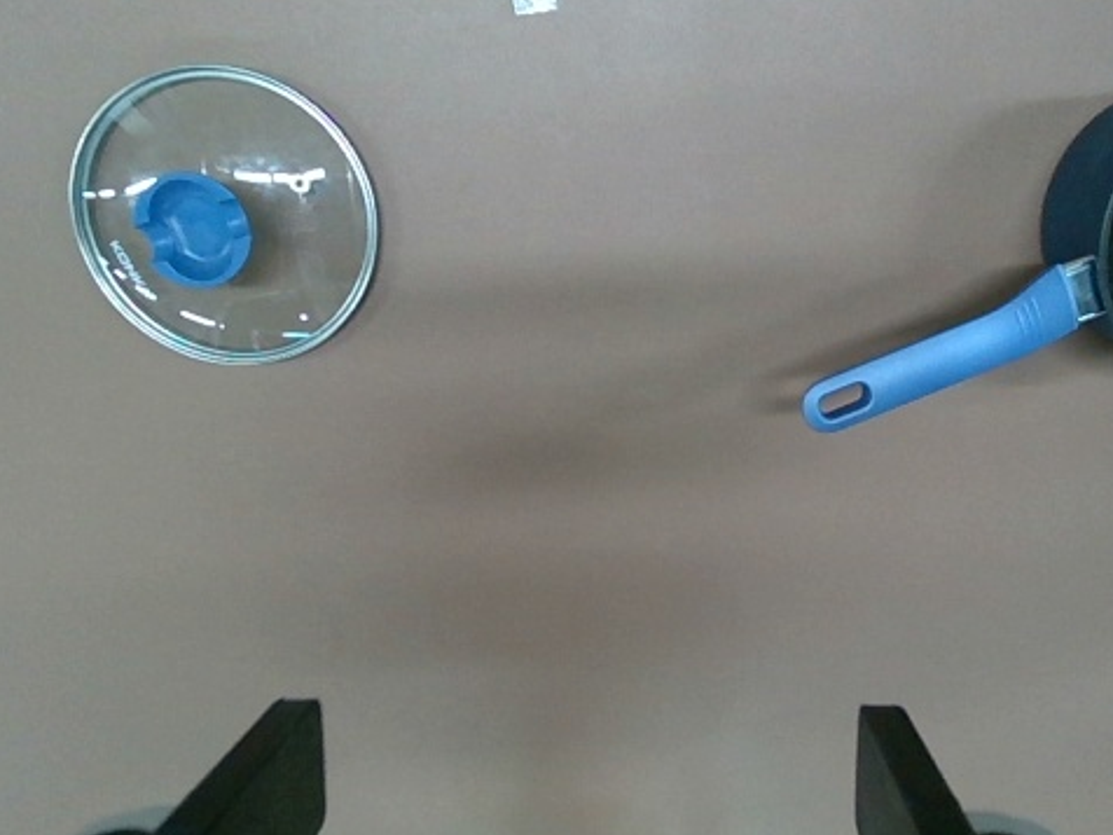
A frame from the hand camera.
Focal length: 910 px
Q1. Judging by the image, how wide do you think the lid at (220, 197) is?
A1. 16.9 cm

